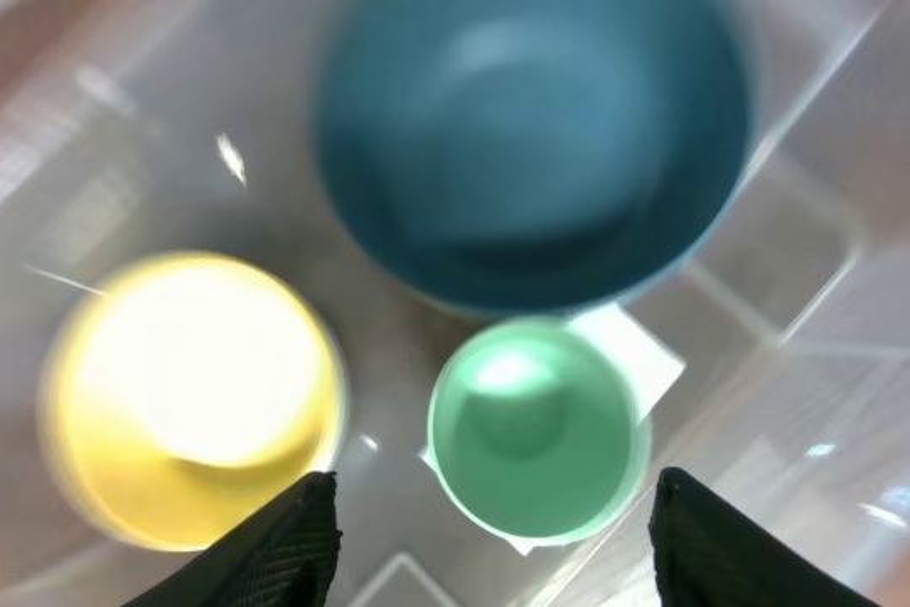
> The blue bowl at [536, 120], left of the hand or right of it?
right
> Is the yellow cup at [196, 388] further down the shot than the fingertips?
no
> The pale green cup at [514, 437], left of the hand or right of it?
right
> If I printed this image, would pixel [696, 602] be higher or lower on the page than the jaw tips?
lower
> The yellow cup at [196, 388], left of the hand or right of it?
left
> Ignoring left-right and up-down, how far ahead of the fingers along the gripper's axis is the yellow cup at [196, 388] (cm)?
16 centimetres
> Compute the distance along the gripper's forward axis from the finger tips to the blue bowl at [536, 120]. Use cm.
22 centimetres
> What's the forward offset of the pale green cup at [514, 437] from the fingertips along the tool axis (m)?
0.13 metres
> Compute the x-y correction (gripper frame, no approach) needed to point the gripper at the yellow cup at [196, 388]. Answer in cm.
left by 14 centimetres; down by 9 centimetres
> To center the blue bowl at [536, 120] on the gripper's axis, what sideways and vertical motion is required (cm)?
right by 3 centimetres; up by 3 centimetres
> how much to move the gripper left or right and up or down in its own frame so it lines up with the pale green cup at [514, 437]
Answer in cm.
right by 2 centimetres; down by 9 centimetres
